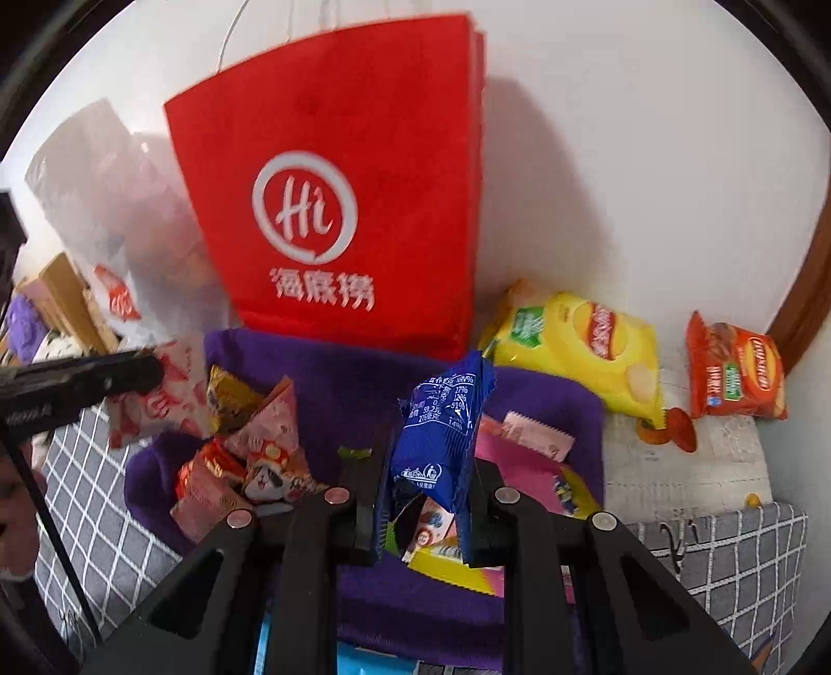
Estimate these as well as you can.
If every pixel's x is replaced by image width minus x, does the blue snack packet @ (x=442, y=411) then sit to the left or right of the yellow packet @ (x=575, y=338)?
right
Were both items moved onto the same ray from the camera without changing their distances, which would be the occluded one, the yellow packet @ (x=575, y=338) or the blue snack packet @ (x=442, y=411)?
the yellow packet
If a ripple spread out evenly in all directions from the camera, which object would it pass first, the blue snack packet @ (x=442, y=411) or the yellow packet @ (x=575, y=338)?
the blue snack packet
